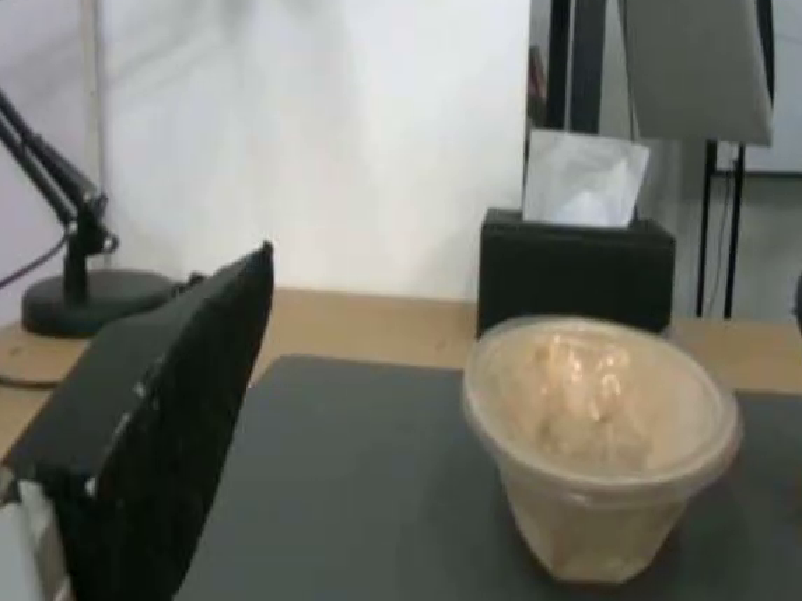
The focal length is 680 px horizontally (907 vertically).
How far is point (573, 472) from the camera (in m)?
0.30
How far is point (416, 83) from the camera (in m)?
0.83
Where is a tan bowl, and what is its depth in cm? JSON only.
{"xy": [602, 441], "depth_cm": 42.2}
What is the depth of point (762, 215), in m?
2.89
